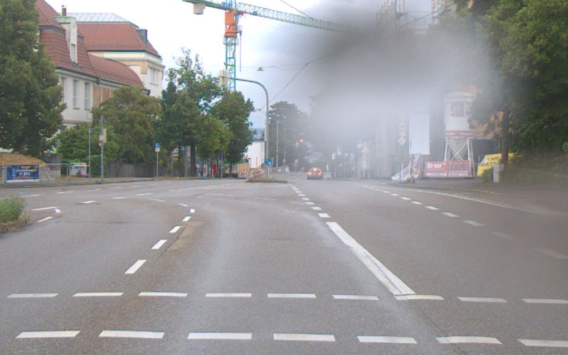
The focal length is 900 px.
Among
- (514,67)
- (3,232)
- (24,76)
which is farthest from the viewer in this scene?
(24,76)

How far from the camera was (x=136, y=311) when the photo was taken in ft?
28.4

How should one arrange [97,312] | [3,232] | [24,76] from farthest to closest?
[24,76], [3,232], [97,312]

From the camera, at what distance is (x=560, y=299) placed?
980 cm

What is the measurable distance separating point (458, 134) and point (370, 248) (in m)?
57.6

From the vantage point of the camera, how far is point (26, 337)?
7.47 meters

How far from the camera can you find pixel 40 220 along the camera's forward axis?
817 inches

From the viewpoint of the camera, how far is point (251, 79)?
54143mm

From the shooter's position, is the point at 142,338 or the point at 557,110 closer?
the point at 142,338

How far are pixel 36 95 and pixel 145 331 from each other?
54.8 meters

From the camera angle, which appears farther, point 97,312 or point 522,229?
point 522,229

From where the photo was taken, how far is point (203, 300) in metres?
9.38

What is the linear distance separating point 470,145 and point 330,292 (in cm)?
6260

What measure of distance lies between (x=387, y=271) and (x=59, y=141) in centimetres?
5530

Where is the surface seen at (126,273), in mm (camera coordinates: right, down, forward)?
(-1990, 1160, 11457)

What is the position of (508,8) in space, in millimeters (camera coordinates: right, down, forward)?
(10323, -7441, 41148)

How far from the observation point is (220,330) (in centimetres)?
776

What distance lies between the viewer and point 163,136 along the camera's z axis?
254 feet

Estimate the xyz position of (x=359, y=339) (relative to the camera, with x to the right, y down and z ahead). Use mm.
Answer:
(618, 1269, 7437)

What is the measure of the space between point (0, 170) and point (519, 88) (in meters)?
26.1

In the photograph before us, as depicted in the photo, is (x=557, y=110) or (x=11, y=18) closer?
(x=557, y=110)

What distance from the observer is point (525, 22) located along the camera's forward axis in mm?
40784

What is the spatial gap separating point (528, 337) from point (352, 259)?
219 inches
